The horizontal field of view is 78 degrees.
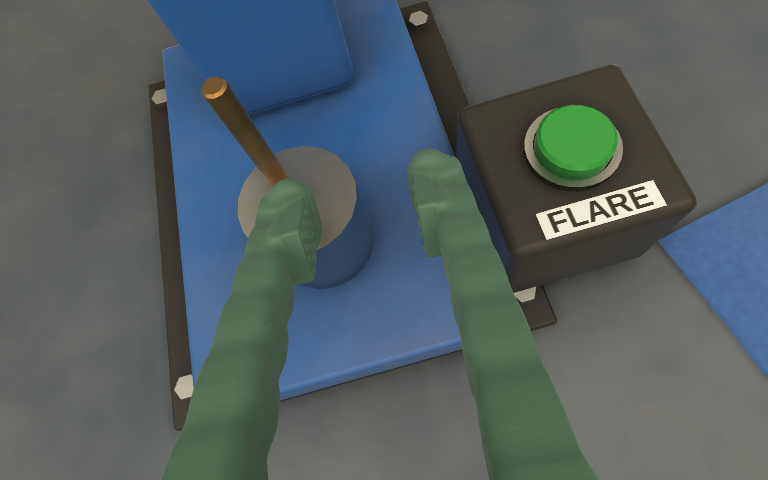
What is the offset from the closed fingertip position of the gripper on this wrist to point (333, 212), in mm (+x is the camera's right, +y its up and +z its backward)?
(-14, -3, -27)

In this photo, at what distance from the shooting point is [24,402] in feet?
0.890

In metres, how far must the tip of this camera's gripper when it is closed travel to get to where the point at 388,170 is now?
0.091

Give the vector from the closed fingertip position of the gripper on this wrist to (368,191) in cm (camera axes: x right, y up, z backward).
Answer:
(-0.1, 1.1, -8.5)

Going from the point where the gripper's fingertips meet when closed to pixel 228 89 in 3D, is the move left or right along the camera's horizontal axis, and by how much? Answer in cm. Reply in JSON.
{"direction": "left", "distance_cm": 3.7}

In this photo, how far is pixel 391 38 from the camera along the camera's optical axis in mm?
294

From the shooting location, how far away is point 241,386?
87 millimetres

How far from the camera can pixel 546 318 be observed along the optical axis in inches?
9.65

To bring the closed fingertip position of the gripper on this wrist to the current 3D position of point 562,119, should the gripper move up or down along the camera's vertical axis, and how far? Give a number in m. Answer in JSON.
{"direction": "up", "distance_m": 0.035}

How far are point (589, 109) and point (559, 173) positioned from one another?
3.0 centimetres

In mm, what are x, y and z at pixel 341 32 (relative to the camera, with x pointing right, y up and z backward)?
(-22, 110, -250)

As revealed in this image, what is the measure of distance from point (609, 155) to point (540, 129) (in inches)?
1.14

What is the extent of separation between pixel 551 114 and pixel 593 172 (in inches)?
1.18

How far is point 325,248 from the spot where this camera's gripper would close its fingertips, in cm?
3.4

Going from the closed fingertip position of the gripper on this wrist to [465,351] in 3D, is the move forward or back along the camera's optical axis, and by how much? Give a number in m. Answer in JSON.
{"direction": "back", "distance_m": 0.087}

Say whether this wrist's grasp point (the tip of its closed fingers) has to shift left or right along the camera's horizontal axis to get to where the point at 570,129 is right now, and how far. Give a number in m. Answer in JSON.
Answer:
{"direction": "right", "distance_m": 0.085}

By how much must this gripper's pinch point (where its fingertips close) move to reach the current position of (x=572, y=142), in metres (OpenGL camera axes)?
(0.085, 0.025, -0.021)

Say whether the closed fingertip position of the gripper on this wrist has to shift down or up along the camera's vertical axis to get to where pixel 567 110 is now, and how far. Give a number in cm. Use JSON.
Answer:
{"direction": "up", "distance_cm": 4.0}

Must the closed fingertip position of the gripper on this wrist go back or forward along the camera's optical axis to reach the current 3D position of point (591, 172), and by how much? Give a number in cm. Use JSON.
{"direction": "forward", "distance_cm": 2.0}

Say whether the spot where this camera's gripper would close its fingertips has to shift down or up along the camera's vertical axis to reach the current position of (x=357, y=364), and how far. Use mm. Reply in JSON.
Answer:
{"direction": "down", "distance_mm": 74}
